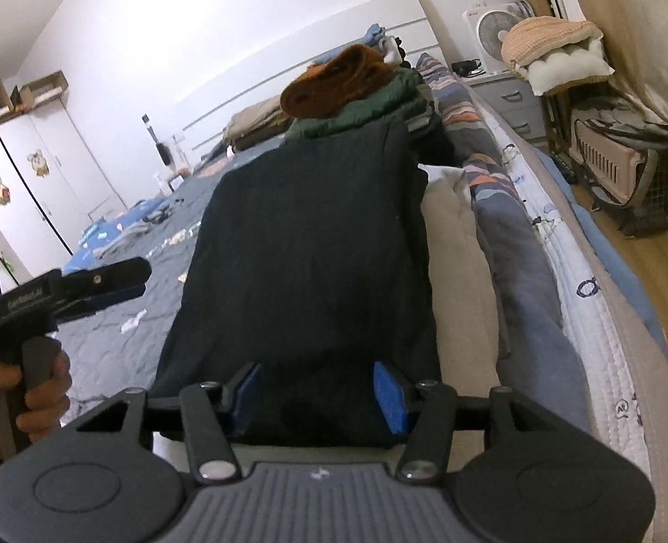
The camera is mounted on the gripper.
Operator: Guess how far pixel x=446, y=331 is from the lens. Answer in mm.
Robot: 207
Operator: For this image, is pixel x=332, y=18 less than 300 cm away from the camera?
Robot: Yes
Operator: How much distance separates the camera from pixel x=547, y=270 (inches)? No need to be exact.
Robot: 11
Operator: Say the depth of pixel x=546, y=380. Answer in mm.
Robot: 183
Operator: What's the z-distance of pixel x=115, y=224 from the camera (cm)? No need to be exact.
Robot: 149
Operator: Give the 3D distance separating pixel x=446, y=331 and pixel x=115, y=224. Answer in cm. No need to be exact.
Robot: 177
